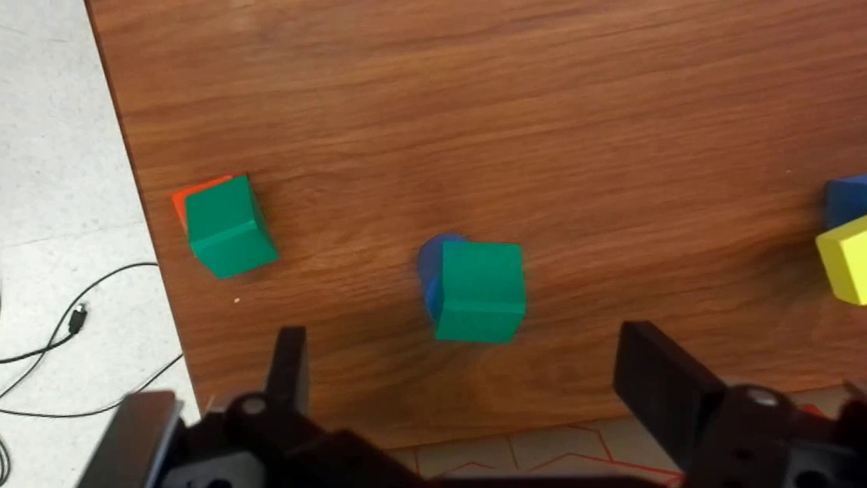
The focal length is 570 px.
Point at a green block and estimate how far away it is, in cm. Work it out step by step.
Pixel: (233, 248)
Opposite edges: (209, 188), (243, 272)
Span in pixels = √((243 − 209)² + (272 − 188)²) = 91 px
Physical span ≈ 4.1 cm
Distance = focal length × physical span / span in pixels = 570 × 4.1 / 91 = 25.7 cm
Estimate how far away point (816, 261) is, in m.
0.288
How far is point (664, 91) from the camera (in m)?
0.270
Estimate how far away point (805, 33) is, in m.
0.260
